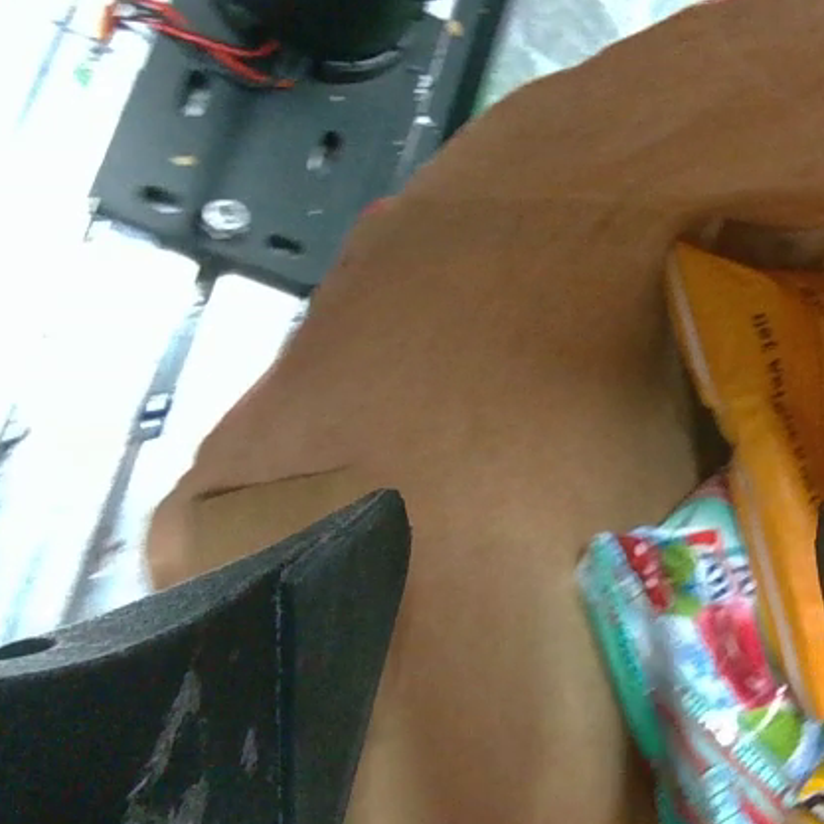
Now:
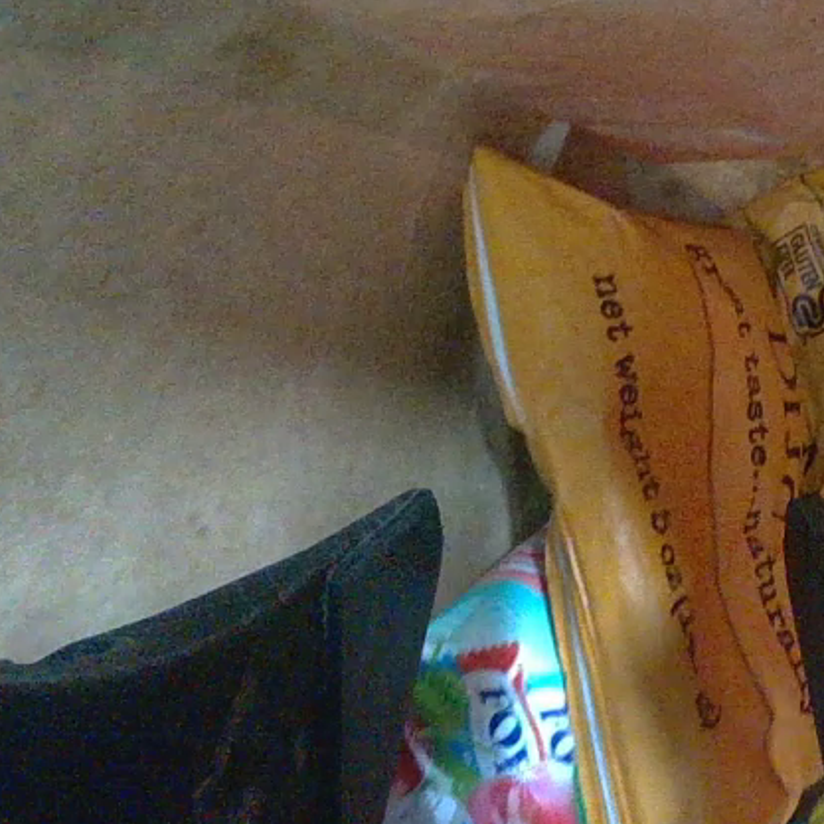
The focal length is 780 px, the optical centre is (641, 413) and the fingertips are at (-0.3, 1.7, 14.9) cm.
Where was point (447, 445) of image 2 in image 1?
[655, 417]
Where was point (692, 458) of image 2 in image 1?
[816, 418]
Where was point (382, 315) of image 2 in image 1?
[618, 342]
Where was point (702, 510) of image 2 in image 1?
[823, 449]
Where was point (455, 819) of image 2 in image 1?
[688, 628]
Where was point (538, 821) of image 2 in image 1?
[735, 629]
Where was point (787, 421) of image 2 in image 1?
out of view
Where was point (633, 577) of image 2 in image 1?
[785, 487]
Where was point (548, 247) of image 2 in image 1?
[724, 301]
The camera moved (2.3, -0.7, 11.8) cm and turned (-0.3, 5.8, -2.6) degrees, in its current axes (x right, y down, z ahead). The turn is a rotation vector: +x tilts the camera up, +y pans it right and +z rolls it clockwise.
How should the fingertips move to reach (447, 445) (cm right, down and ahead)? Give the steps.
Same point in image 1: (655, 417)
Lens distortion: small
Corrected for the turn = (655, 417) rotated by (0.3, -5.8, 2.6) degrees = (576, 412)
Disparity in x = 576 - 447 = 129 px
Pixels from centre = 576 - 641 = -65 px
Depth = (focal length * move right - pixels from centre * move ahead) / disparity = (780 * 2.3 - (-65) * 11.8) / 129 = (1794 - (-767)) / 129 = 2561 / 129 = 19.9 cm
Right of the camera = (x - centre x) * depth / focal length = (447 - 641) * 19.9 / 780 = -4.9 cm
Down from the camera = (y - centre y) * depth / focal length = (445 - 413) * 19.9 / 780 = 0.8 cm
From the fingertips = (right, down, depth) - fingertips = (-4.9, 0.8, 19.9) - (-0.3, 1.7, 14.9) = (-4.6, -0.9, 5.0) cm
If I closed now, would that point be between the fingertips? no
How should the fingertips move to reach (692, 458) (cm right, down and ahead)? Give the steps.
Same point in image 1: (816, 418)
Lens distortion: small
Corrected for the turn = (816, 418) rotated by (0.3, -5.8, 2.6) degrees = (734, 420)
Disparity in x = 734 - 692 = 42 px
Pixels from centre = 734 - 641 = 93 px
Depth = (focal length * move right - pixels from centre * move ahead) / disparity = (780 * 2.3 - 93 * 11.8) / 42 = (1794 - 1097.4) / 42 = 696.6 / 42 = 16.6 cm
Right of the camera = (x - centre x) * depth / focal length = (692 - 641) * 16.6 / 780 = 1.1 cm
Down from the camera = (y - centre y) * depth / focal length = (458 - 413) * 16.6 / 780 = 1.0 cm
From the fingertips = (right, down, depth) - fingertips = (1.1, 1.0, 16.6) - (-0.3, 1.7, 14.9) = (1.4, -0.7, 1.7) cm
If I closed now, would that point be between the fingertips? maybe
